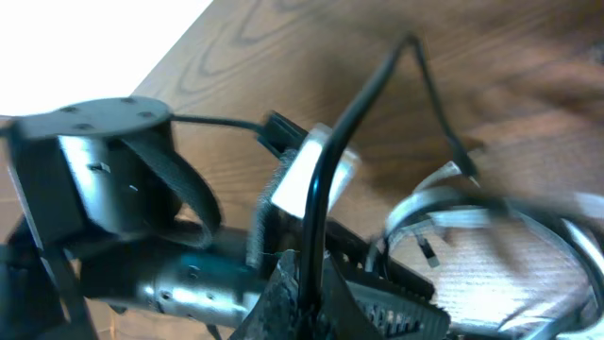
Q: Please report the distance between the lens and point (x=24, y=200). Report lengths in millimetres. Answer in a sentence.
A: The camera is 124 mm from point (x=24, y=200).
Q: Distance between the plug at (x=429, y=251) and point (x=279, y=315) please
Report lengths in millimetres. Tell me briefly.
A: Straight line: 234 mm.
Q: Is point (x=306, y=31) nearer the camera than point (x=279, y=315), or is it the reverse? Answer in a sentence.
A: The nearer one is point (x=279, y=315).
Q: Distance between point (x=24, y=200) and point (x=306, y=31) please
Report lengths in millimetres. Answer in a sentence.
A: The distance is about 320 mm.
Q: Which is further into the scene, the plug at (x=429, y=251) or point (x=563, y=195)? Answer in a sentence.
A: It would be the plug at (x=429, y=251).
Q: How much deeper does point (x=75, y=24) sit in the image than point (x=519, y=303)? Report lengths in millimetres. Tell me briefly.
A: Roughly 305 mm.
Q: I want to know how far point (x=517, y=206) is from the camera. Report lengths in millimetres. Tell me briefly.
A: Estimated at 219 mm.
